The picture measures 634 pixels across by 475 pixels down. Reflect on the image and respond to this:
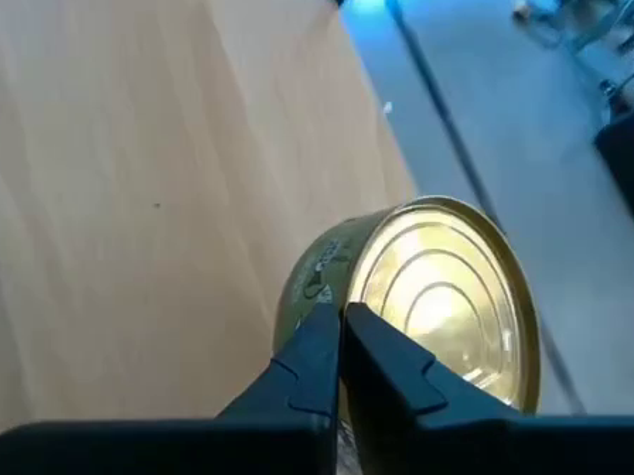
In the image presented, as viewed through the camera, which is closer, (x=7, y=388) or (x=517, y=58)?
(x=7, y=388)

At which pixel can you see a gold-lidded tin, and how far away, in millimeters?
[442,307], 134 millimeters

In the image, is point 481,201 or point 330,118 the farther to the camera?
point 481,201

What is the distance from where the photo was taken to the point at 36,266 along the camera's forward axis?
15.0 centimetres

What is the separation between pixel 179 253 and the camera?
0.578ft

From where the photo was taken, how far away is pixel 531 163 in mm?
2038

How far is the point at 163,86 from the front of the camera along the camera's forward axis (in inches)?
7.78

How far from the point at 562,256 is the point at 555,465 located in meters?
2.123

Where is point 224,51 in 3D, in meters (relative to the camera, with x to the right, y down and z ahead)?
(-0.045, -0.090, 0.221)

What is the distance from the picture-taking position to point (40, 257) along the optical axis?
0.152 m

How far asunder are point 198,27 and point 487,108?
6.650 ft

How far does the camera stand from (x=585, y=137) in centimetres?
235.3

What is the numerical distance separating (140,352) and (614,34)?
3261 mm

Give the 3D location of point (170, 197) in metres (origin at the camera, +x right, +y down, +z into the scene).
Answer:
(-0.059, -0.016, 0.182)

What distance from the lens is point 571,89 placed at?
8.114ft

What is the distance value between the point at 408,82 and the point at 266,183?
69.21 inches

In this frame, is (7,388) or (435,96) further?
(435,96)

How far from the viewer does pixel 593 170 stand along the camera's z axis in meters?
2.284
